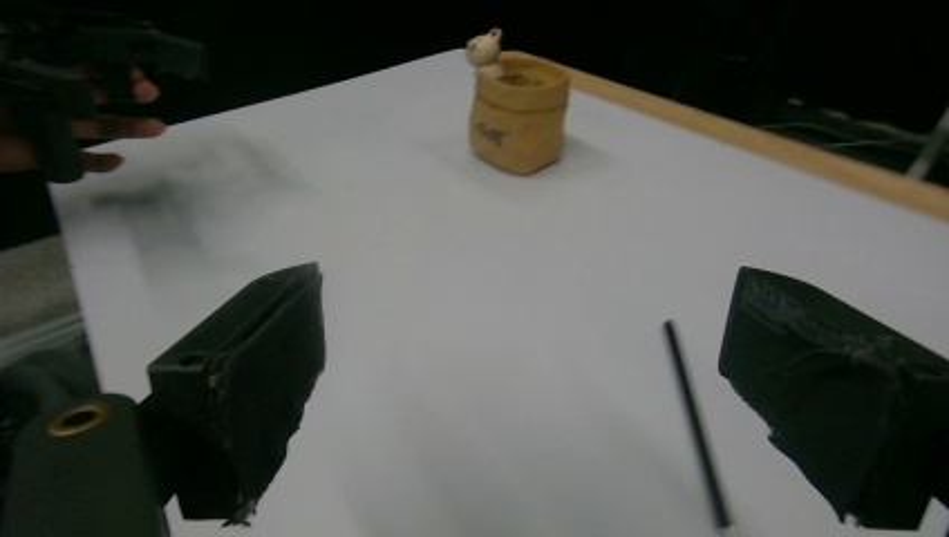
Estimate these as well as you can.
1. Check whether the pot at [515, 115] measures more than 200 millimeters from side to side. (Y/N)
N
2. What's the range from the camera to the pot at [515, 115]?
375 millimeters
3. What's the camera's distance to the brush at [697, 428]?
228 millimeters
